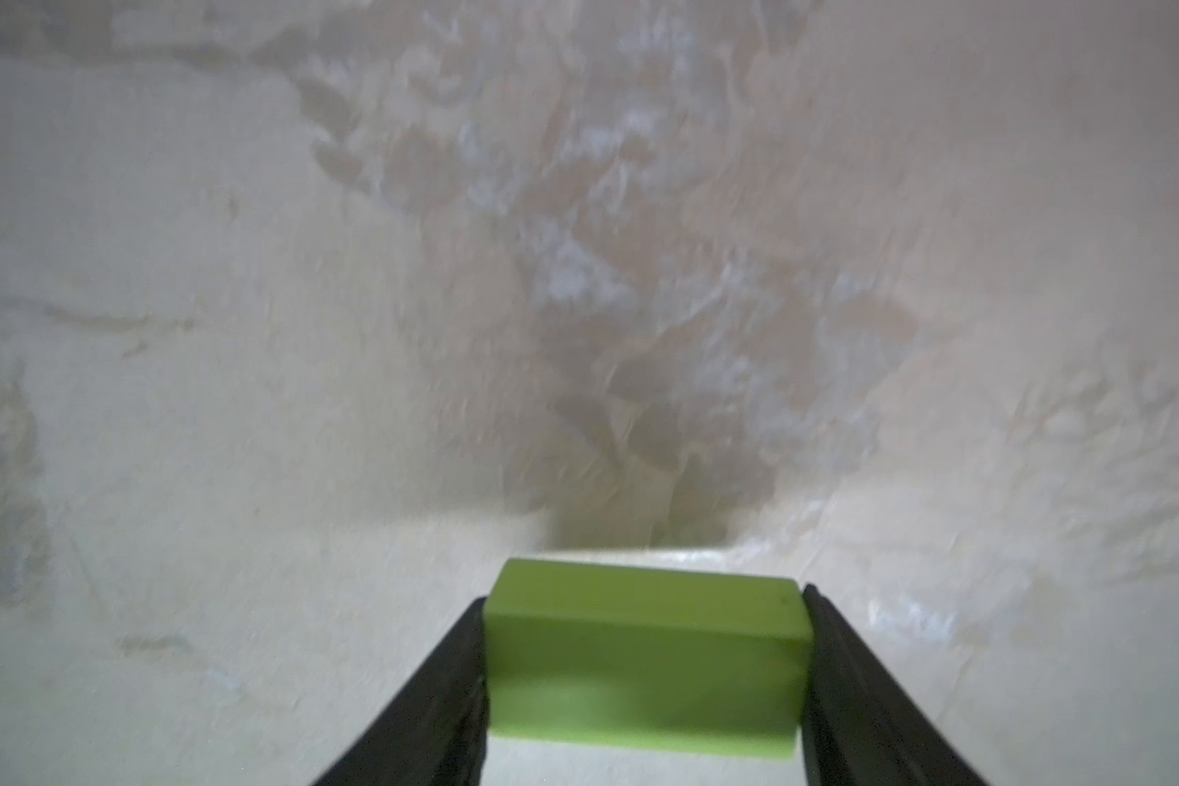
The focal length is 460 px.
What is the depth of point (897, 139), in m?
0.118
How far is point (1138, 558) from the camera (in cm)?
13.5
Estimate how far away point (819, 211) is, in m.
0.118
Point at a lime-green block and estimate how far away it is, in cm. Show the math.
Pixel: (653, 659)
Edge pixels: (486, 646), (807, 670)
Apparent span = sqrt((807 - 486)^2 + (670 - 646)^2) = 322 px
True span ≈ 5.8 cm
Depth = focal length * true span / apparent span = 460 * 5.8 / 322 = 8.3 cm
